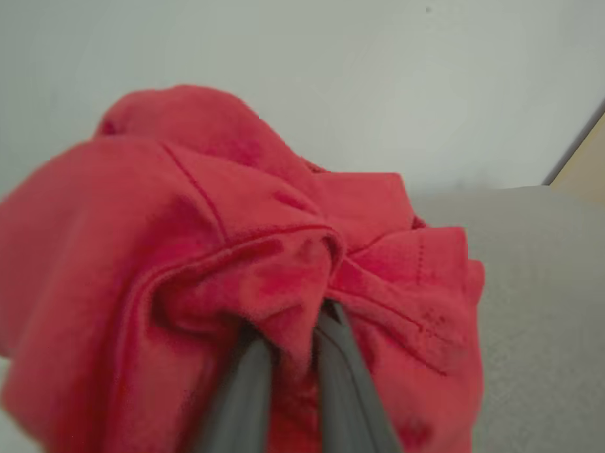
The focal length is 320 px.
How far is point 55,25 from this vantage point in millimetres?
242

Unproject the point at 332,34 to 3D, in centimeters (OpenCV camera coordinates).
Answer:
(3.1, -20.4, 35.2)

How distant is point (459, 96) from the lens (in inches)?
19.90

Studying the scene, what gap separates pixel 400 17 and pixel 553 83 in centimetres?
43.7

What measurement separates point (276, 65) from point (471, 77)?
0.325m

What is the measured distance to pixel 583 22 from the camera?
545 millimetres

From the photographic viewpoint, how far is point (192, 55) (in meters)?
0.301

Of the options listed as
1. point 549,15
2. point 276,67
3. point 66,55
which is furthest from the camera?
point 549,15

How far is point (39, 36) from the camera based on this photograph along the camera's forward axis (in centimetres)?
24.0

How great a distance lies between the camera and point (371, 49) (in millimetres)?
386

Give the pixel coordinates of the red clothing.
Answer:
[177,253]

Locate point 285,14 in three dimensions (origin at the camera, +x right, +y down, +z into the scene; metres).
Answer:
(-0.017, -0.205, 0.319)

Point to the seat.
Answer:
(575,300)

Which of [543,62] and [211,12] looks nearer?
[211,12]

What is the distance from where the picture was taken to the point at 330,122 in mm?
417

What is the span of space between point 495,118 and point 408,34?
11.38 inches

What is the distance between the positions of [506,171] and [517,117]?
14.6 cm

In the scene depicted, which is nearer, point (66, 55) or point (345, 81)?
point (66, 55)

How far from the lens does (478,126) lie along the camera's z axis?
573 millimetres
